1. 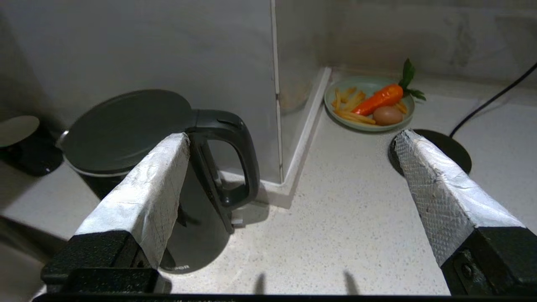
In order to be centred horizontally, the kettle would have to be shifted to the right.
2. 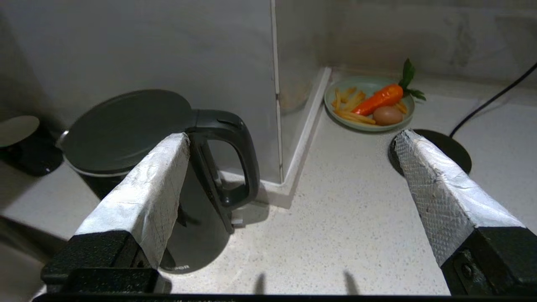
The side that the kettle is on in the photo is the left.
